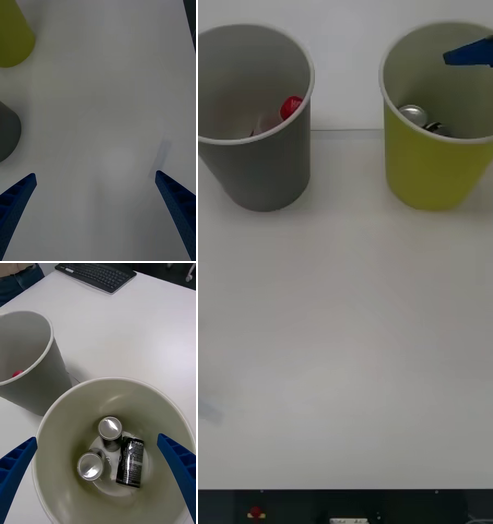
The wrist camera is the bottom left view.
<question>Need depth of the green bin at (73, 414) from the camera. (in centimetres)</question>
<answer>~28.9 cm</answer>
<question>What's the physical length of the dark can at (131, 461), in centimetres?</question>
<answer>~9.9 cm</answer>
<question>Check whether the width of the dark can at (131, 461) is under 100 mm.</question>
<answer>yes</answer>
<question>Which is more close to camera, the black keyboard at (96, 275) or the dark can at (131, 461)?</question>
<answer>the dark can</answer>
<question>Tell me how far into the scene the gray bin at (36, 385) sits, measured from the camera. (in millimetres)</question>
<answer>~324 mm</answer>
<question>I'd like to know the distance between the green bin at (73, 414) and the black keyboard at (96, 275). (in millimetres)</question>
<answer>~757 mm</answer>
